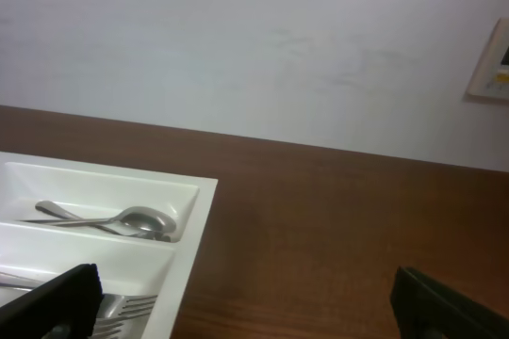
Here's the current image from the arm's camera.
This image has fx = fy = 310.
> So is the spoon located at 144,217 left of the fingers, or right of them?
Left
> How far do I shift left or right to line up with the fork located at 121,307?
Left 10.7 centimeters
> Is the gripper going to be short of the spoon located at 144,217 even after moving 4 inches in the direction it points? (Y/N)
Y
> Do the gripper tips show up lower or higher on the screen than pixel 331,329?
Higher
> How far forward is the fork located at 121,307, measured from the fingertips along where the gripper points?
11.8 centimeters
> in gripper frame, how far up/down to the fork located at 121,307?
Down 14.9 centimeters
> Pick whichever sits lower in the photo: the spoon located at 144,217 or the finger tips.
The finger tips
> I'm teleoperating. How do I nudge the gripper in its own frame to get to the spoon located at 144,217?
Left 11.8 centimeters, down 13.1 centimeters and forward 23.0 centimeters
